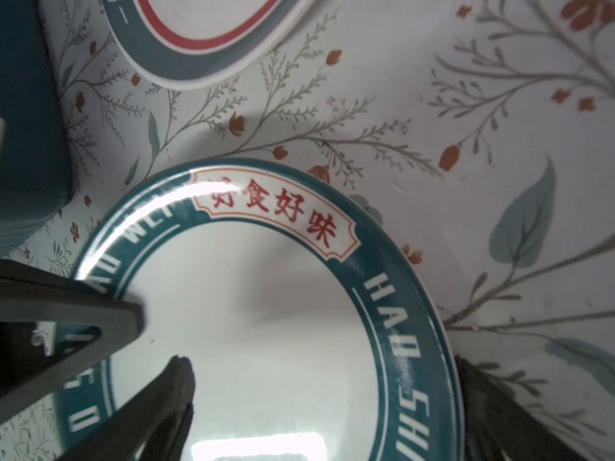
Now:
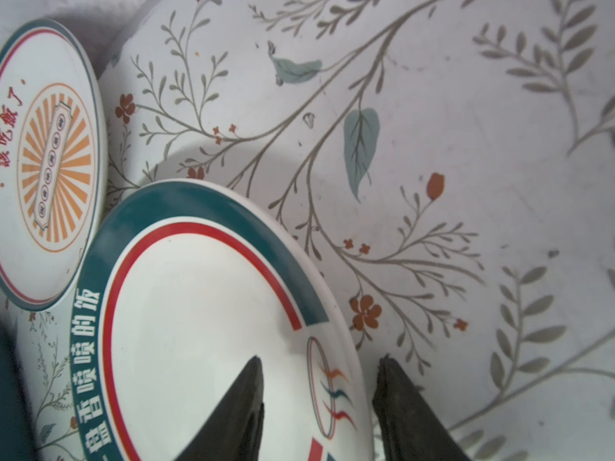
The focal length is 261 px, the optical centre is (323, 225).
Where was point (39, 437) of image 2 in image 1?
[62, 82]
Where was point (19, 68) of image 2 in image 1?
out of view
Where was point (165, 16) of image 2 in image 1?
out of view
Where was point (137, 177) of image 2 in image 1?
out of view
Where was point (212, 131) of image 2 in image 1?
out of view
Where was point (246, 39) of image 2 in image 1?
out of view
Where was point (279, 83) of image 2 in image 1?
out of view
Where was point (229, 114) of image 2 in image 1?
out of view
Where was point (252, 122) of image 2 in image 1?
out of view
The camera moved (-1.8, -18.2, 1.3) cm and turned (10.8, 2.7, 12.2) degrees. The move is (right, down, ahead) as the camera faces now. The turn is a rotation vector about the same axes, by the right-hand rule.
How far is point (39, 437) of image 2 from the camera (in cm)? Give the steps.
Match in image 1: (62, 82)
Lens distortion: small, but non-square pixels can throw off triangulation
Depth by eye ≈ 21.0 cm
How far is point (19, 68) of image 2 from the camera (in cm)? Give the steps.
Match in image 1: out of view, so can't triangulate
Depth by eye ≈ 19.2 cm
